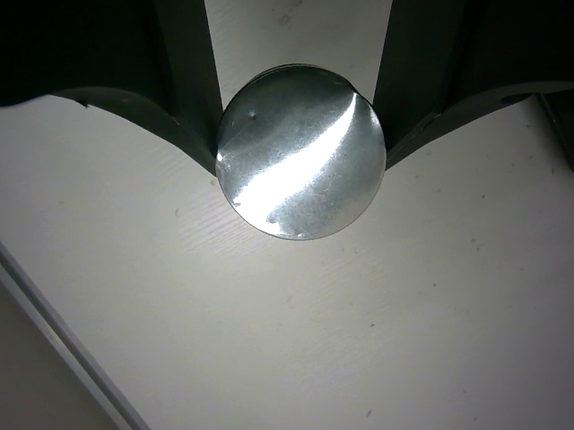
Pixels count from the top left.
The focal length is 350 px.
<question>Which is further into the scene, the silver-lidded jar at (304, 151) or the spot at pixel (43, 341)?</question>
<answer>It would be the spot at pixel (43, 341).</answer>
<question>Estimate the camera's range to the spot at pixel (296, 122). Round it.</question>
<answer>Roughly 11 cm.</answer>
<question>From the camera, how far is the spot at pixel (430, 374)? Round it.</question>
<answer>Depth: 31 cm.</answer>
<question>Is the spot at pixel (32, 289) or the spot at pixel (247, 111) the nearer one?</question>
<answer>The spot at pixel (247, 111), it seems.</answer>
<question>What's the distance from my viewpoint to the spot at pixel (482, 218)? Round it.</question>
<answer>Around 27 cm.</answer>
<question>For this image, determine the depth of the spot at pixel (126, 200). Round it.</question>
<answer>Roughly 28 cm from the viewpoint.</answer>
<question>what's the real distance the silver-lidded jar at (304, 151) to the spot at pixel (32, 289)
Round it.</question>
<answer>~31 cm</answer>
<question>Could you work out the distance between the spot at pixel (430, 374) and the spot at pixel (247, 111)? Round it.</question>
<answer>approx 30 cm</answer>
